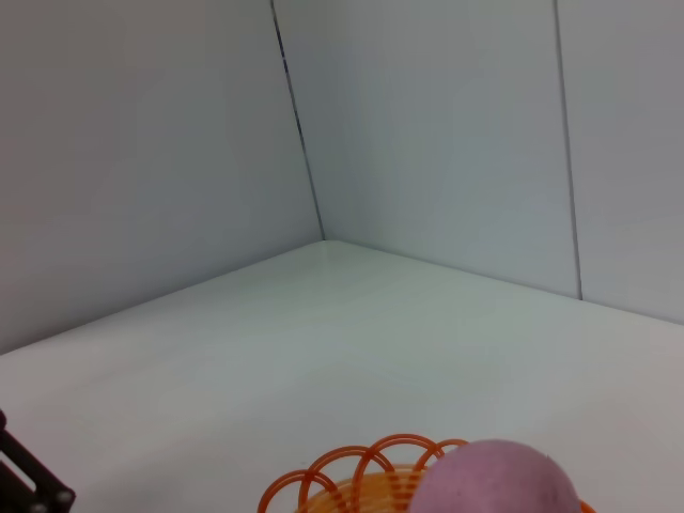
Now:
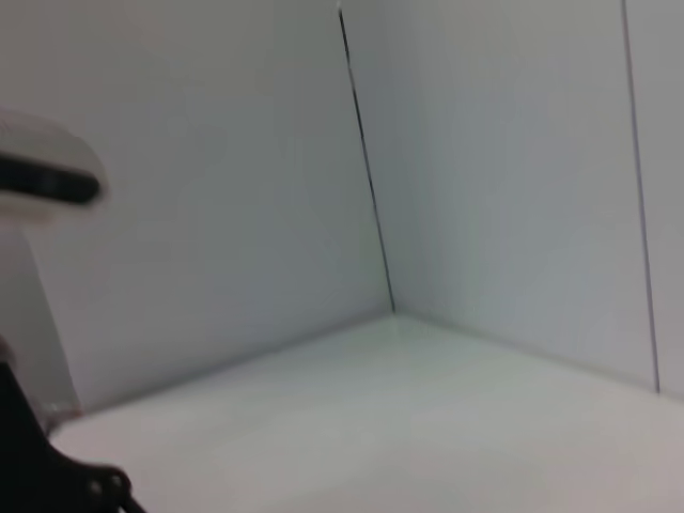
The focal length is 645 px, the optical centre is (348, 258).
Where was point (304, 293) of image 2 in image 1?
[228, 221]
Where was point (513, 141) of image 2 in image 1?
[437, 50]
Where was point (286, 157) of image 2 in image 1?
[201, 75]
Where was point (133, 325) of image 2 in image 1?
[42, 260]
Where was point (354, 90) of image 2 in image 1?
[271, 0]
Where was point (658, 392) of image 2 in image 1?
[580, 299]
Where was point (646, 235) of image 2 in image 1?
[568, 143]
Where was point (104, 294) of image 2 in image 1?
[6, 228]
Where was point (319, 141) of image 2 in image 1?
[235, 57]
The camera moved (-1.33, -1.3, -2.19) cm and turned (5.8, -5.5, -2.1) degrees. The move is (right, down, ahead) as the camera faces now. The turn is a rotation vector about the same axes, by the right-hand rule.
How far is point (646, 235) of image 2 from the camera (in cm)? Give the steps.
Match in image 1: (568, 143)
Lens distortion: small
With the camera's turn undone = (568, 143) rotated by (-5.8, 5.5, 2.1) degrees = (639, 216)
Shift in y = 216 − 235 = -19 px
Pixels from centre = 216 − 258 = -42 px
Depth = (focal length × move down − pixels from centre × move ahead) ÷ shift = (645 × (-1.3) − (-42) × (-2.19)) ÷ (-19) = (-838.5 − 91.98) ÷ (-19) = -930.48 ÷ (-19) = 49.0 cm
